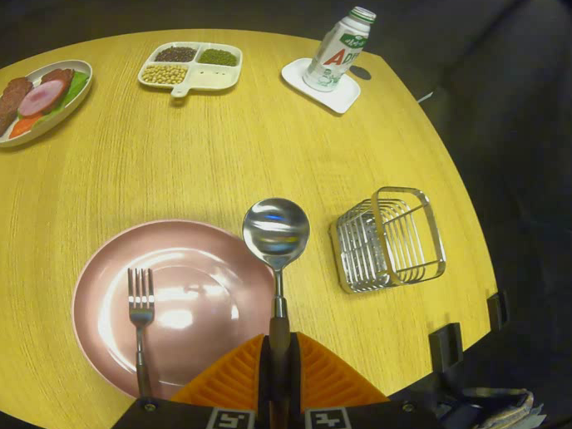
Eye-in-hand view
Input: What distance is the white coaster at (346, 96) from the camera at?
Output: 0.465 m
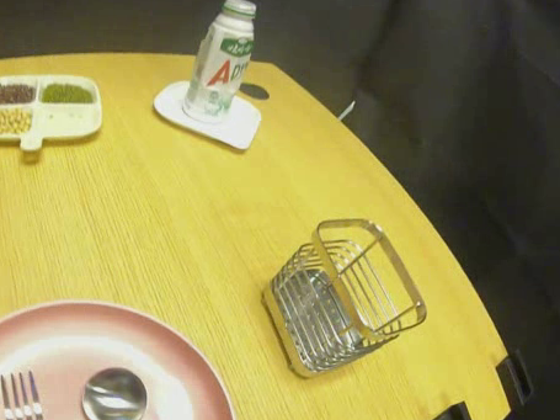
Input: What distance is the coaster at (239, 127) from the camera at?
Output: 0.565 m
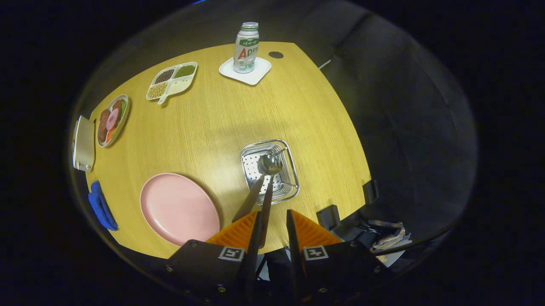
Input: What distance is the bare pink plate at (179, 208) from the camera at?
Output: 0.232 m
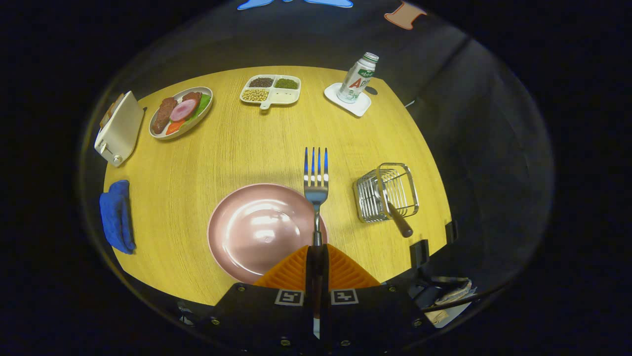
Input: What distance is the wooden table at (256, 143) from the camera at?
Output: 0.311 m
